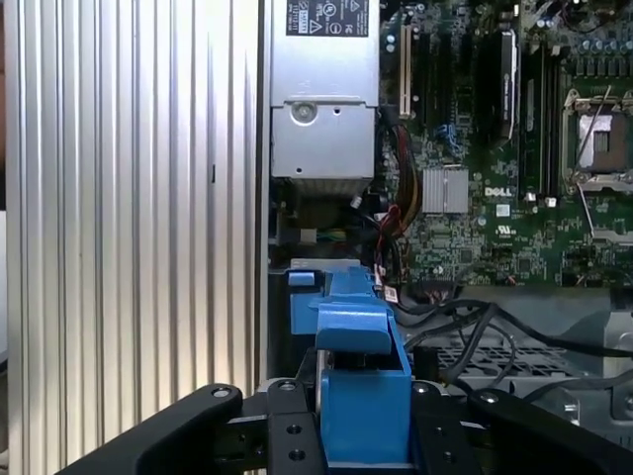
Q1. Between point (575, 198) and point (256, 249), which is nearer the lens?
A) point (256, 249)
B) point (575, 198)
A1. A

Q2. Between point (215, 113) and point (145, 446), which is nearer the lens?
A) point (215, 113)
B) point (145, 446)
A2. B

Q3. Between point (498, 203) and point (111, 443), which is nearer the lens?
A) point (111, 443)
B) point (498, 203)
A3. A

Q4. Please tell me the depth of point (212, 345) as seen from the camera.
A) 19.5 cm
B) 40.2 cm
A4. B

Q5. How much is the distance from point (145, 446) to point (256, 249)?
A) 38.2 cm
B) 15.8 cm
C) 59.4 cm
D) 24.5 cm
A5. B

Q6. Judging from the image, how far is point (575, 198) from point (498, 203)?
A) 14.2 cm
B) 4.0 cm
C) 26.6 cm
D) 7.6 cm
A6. D

